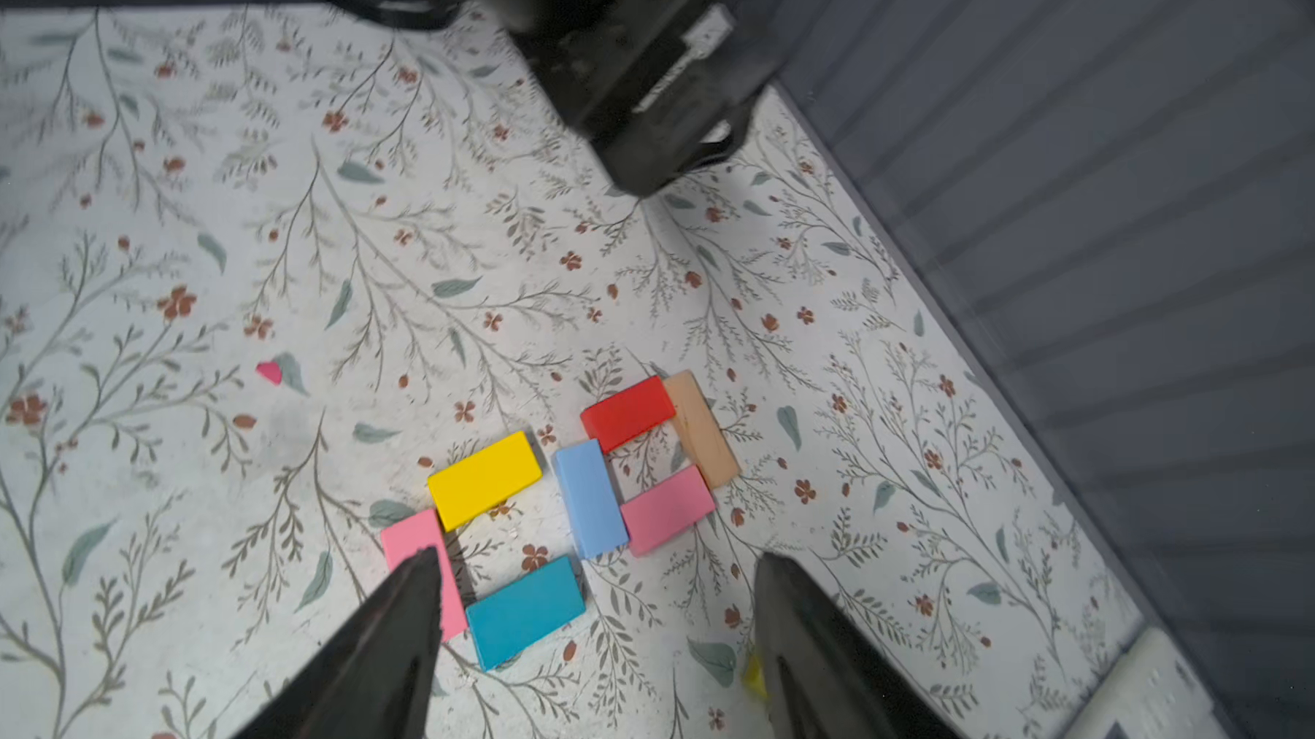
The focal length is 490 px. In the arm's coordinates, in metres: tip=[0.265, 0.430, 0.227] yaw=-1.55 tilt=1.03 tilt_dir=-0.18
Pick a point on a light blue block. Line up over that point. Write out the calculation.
Light blue block: pixel (531, 608)
Spot straight below the gripper: (488, 602)
Offset right in the picture ≈ 0.023 m
Offset up in the picture ≈ -0.001 m
Picture right, in the arm's axes = (cos(yaw), sin(yaw)) = (cos(-1.55), sin(-1.55)) = (0.021, -1.000)
Picture up, in the arm's axes = (-sin(yaw), cos(yaw)) = (1.000, 0.021)
Move = offset right × picture right + offset up × picture up = 0.023 × (0.021, -1.000) + (-0.001) × (1.000, 0.021) = (-0.001, -0.023) m
New position = tip + move = (0.265, 0.430) + (-0.001, -0.023) = (0.264, 0.407) m
Length of the move = √((-0.001)² + (-0.023)²) = 0.023 m
Lined up already (within 0.02 m)? 0.023 ≥ 0.02, so no
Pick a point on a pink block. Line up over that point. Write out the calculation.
Pink block: pixel (662, 513)
Spot straight below the gripper: (488, 602)
Offset right in the picture ≈ 0.101 m
Offset up in the picture ≈ 0.047 m
Picture right, in the arm's axes = (cos(yaw), sin(yaw)) = (cos(-1.55), sin(-1.55)) = (0.021, -1.000)
Picture up, in the arm's axes = (-sin(yaw), cos(yaw)) = (1.000, 0.021)
Move = offset right × picture right + offset up × picture up = 0.101 × (0.021, -1.000) + 0.047 × (1.000, 0.021) = (0.049, -0.100) m
New position = tip + move = (0.265, 0.430) + (0.049, -0.100) = (0.314, 0.330) m
Length of the move = √(0.049² + (-0.100)²) = 0.111 m
Lined up already (within 0.02 m)? 0.111 ≥ 0.02, so no
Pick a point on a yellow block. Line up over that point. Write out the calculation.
Yellow block: pixel (482, 480)
Spot straight below the gripper: (488, 602)
Offset right in the picture ≈ -0.011 m
Offset up in the picture ≈ 0.058 m
Picture right, in the arm's axes = (cos(yaw), sin(yaw)) = (cos(-1.55), sin(-1.55)) = (0.021, -1.000)
Picture up, in the arm's axes = (-sin(yaw), cos(yaw)) = (1.000, 0.021)
Move = offset right × picture right + offset up × picture up = -0.011 × (0.021, -1.000) + 0.058 × (1.000, 0.021) = (0.058, 0.012) m
New position = tip + move = (0.265, 0.430) + (0.058, 0.012) = (0.323, 0.442) m
Length of the move = √(0.058² + 0.012²) = 0.059 m
Lined up already (within 0.02 m)? 0.059 ≥ 0.02, so no
